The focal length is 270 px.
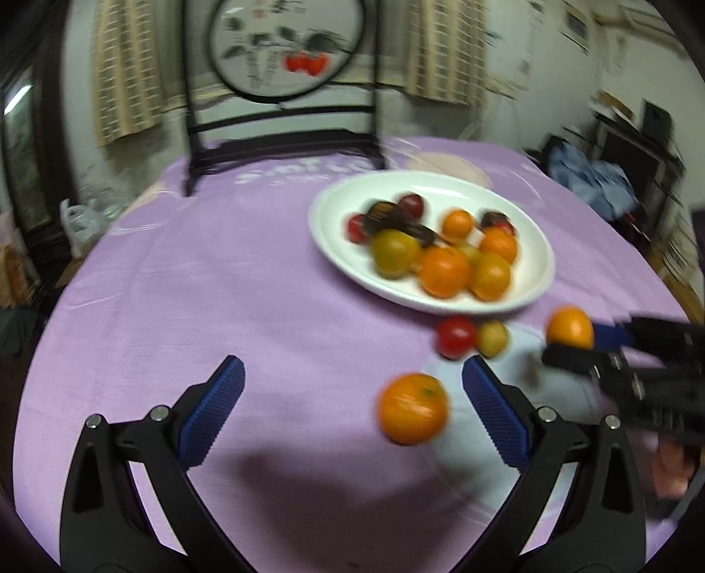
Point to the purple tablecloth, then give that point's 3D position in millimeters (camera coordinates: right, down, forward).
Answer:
(220,273), at (-126, -7, 239)

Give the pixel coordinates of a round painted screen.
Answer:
[286, 48]

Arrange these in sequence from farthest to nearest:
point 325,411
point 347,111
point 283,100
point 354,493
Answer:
point 347,111 > point 283,100 > point 325,411 > point 354,493

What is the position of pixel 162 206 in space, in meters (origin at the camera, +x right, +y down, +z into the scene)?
(-0.298, -0.115, 0.340)

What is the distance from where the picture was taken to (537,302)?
222 mm

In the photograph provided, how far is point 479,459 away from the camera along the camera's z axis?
12.6cm

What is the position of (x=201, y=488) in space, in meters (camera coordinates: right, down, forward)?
(-0.089, 0.123, 0.105)

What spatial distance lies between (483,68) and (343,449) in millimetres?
1202

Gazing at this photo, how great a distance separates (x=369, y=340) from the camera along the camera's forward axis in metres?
0.194

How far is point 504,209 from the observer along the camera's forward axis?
11.98 inches

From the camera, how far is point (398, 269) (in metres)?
0.216

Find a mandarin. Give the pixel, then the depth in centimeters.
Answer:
(414, 407), 12.9 centimeters

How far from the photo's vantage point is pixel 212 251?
0.261 metres

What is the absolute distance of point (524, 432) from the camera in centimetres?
5.9

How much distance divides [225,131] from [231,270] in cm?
96.5

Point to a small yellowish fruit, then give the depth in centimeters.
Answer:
[492,338], 17.2 centimeters

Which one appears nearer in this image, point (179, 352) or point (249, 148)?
point (179, 352)

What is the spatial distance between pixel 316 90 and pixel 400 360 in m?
0.424

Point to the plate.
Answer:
[440,189]

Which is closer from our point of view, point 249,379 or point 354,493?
point 354,493

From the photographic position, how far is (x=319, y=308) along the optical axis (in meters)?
0.215

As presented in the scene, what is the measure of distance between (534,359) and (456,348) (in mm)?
79

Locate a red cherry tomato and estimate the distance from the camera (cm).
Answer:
[456,337], 17.1 cm
